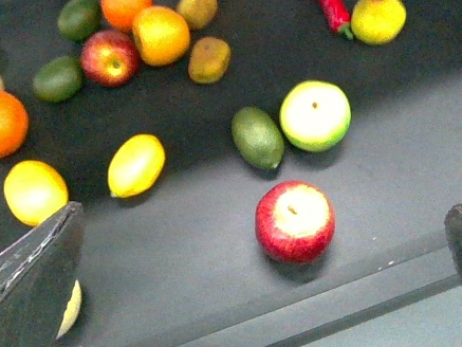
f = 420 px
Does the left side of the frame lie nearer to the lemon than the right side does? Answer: Yes
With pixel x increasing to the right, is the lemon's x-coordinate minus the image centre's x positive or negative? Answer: Negative
